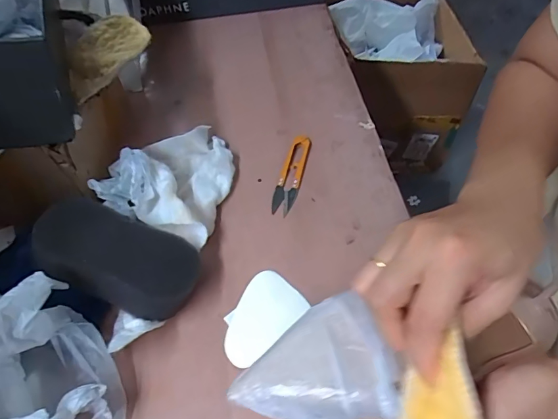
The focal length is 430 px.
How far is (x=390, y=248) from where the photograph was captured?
0.237 metres

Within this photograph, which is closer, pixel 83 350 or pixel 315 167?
pixel 83 350

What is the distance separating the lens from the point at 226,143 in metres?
0.481

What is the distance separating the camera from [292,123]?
50.1 cm

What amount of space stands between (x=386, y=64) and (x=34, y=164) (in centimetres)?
84.4

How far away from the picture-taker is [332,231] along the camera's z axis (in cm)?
41.2

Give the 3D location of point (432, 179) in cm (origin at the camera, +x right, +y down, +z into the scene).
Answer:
(43.9, -8.5, 120.7)

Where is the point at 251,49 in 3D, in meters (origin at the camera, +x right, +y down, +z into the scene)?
(-0.038, -0.222, 0.597)

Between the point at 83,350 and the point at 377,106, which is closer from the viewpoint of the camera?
the point at 83,350

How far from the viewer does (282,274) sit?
390mm

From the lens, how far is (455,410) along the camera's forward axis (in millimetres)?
206

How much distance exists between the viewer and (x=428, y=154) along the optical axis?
124.2 cm

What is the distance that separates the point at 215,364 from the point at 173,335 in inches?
1.72

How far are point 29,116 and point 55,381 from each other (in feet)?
0.672

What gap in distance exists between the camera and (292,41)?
60.2 cm

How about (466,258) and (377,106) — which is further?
(377,106)

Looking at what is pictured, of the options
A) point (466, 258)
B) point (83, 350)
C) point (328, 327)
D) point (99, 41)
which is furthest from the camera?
point (99, 41)

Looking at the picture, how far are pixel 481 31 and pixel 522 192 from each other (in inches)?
72.60

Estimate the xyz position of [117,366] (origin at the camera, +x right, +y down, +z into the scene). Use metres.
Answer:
(-0.129, 0.125, 0.342)

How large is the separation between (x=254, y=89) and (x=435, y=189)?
0.773 metres

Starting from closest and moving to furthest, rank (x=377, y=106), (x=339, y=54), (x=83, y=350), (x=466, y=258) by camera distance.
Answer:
(x=466, y=258) < (x=83, y=350) < (x=339, y=54) < (x=377, y=106)

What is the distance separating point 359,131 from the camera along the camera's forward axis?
1.590 ft

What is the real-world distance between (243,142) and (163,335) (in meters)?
0.232
